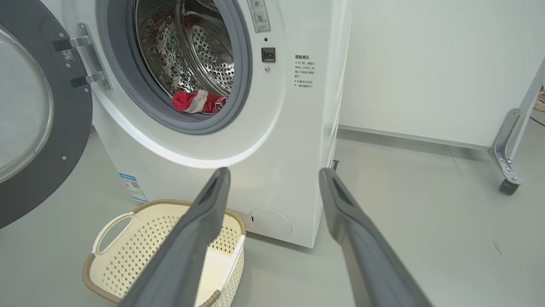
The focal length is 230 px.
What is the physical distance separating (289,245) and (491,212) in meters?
0.616

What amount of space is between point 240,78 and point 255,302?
44.8cm

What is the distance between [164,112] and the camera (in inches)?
19.59

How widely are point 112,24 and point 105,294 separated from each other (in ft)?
1.584

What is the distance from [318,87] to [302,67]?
36 millimetres

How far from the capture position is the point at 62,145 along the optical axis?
1.359 feet

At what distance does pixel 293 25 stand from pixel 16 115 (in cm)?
48.1

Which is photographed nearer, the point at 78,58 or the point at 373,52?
the point at 78,58

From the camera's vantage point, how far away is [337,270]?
1.742 ft

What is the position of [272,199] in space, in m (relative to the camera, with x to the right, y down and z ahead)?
(-0.001, 0.101, 0.496)

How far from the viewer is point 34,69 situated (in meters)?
0.362

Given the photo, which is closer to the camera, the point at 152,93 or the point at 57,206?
the point at 152,93

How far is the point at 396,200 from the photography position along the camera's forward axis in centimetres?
72.0

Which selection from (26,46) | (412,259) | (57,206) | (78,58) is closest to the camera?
(26,46)

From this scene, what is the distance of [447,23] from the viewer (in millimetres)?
676

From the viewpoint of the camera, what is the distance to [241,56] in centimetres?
35.7

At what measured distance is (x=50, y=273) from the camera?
516mm

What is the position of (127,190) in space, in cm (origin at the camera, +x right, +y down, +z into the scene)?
(-50.8, 12.9, 76.9)

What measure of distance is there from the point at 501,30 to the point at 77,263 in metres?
1.326

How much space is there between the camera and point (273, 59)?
346mm

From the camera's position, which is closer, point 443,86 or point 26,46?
point 26,46

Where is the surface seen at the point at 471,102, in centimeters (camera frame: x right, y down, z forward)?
(67.6, -17.4, 77.0)

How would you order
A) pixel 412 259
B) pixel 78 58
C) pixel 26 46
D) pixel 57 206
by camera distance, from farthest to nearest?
pixel 57 206
pixel 412 259
pixel 78 58
pixel 26 46
